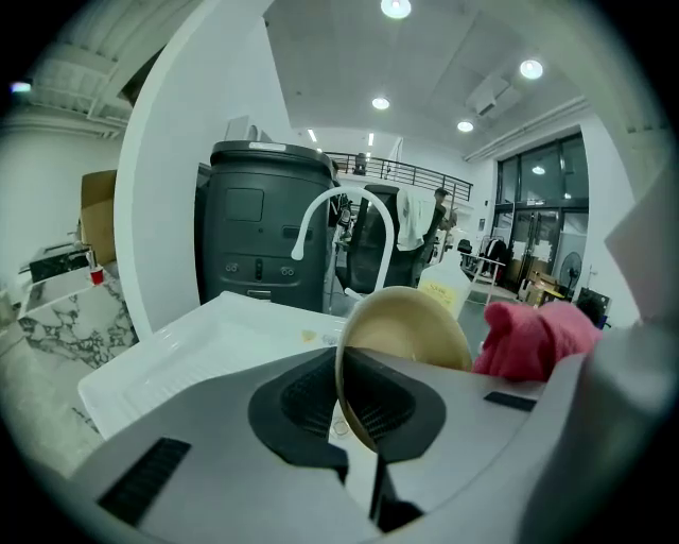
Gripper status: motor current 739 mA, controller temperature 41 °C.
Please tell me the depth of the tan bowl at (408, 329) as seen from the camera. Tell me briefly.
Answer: Looks like 136 mm.
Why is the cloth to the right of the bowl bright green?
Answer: The cloth beside the bowl is actually pink, not green.
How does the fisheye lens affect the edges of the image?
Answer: Dark corners and curved distortion
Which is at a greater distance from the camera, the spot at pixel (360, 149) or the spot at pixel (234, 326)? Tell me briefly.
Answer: The spot at pixel (360, 149) is further away.
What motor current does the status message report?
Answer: 739 mA
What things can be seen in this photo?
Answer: Bowl, cloth, sink, faucet, bottle, large dark bin-like container, chair, ceiling lights, windows, railing, fan
